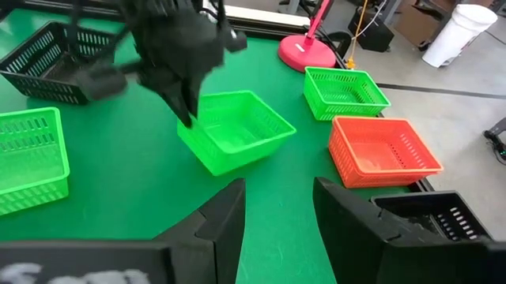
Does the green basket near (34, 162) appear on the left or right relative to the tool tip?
Left.
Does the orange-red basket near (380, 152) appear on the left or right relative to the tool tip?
Right.
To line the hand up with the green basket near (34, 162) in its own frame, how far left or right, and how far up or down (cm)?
28.6 cm left / 7.8 cm down.
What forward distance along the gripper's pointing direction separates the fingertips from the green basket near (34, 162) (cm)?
19.1 cm.
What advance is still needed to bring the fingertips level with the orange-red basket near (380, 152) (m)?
0.335 m.
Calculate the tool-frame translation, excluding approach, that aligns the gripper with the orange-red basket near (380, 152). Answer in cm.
22.1 cm right / 12.4 cm down.
